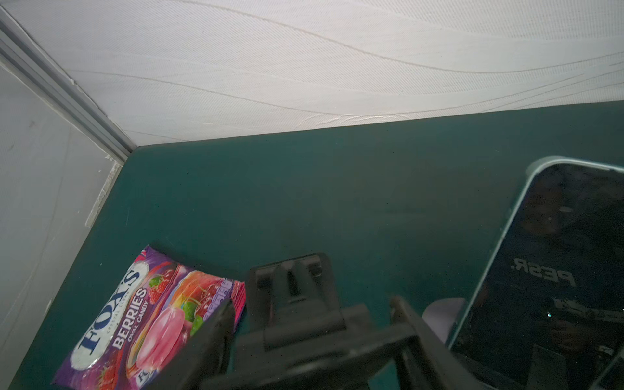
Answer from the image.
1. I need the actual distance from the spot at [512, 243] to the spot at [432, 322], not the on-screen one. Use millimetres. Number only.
136
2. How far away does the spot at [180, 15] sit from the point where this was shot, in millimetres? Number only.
265
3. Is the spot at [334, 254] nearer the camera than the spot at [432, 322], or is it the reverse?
spot at [432, 322]
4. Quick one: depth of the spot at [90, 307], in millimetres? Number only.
264
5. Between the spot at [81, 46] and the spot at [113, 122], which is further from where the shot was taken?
spot at [113, 122]
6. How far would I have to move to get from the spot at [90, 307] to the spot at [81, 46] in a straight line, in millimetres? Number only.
314
